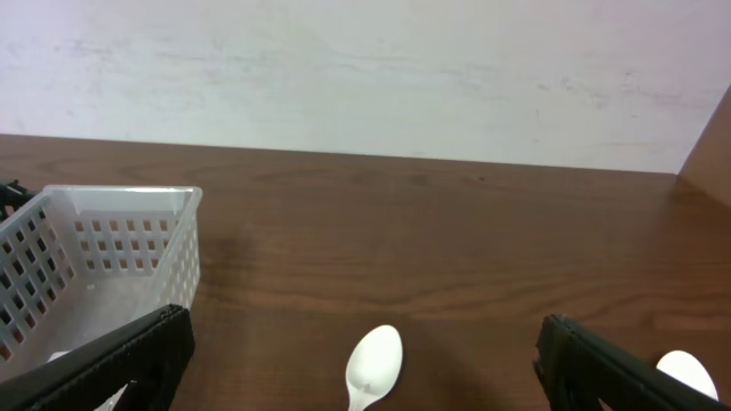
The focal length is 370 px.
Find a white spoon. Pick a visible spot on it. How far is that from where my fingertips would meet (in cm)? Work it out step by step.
Where the fingertips would meet: pixel (361, 340), depth ≈ 9.5 cm
White spoon: pixel (374, 363), depth ≈ 28.5 cm
Ahead = object depth - fingertip depth = 28.5 - 9.5 = 19.0 cm
Right of the fingertips ≈ 0.9 cm
Down from the fingertips ≈ 8.8 cm
Total distance = sqrt(ahead^2 + right^2 + down^2) = sqrt(19.0^2 + 0.9^2 + 8.8^2) = 21.0 cm
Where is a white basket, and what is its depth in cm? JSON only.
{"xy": [99, 241], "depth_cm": 34.1}
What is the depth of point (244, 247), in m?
0.400
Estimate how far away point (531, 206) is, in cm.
51.5
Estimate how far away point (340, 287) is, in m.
0.357
